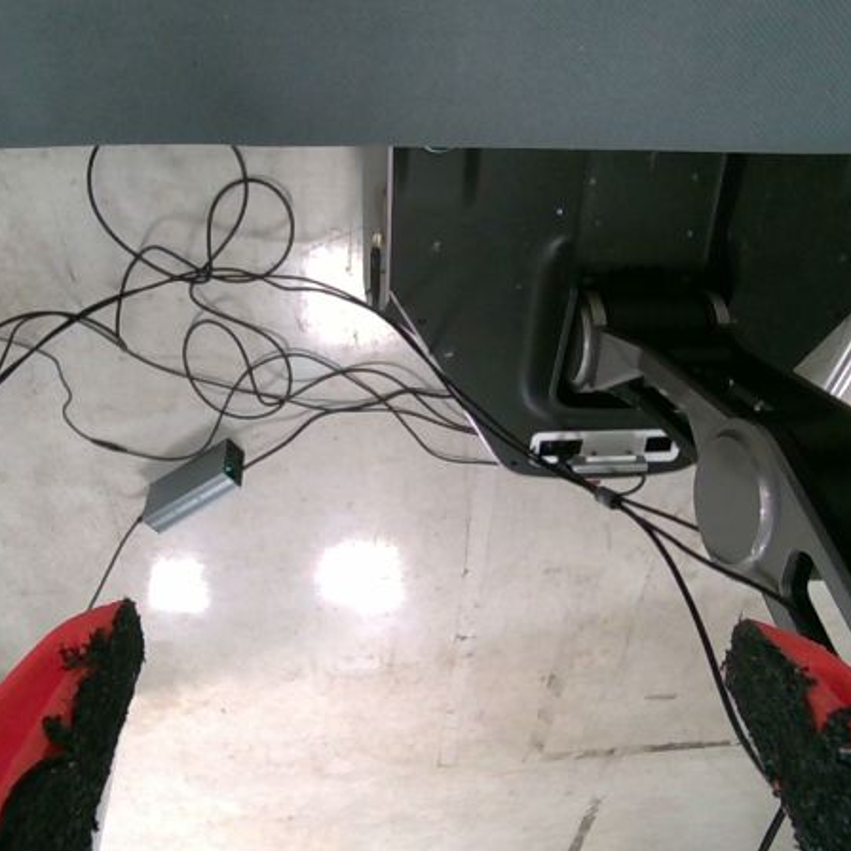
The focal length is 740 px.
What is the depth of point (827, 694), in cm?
8.0
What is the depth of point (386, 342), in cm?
130.0
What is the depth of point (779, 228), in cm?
86.9
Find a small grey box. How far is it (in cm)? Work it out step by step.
Location: (209, 475)
Edge pixels: (143, 514), (241, 456)
Apparent span = √((241 − 143)² + (514 − 456)²) = 114 px
Real span ≈ 21.8 cm
Distance from the camera = focal length × real span / apparent span = 740 × 21.8 / 114 = 141.5 cm
